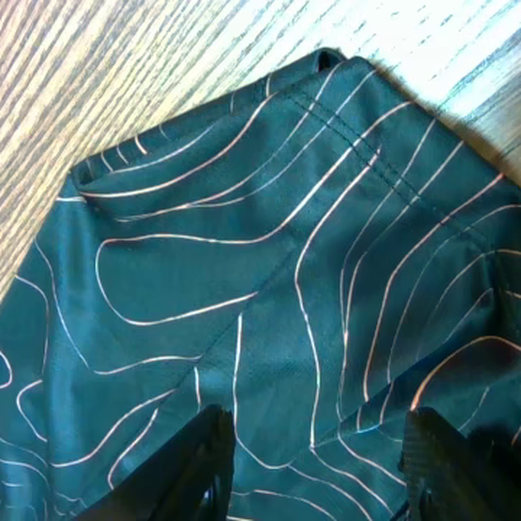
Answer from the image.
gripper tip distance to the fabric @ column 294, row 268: 6.4 cm.
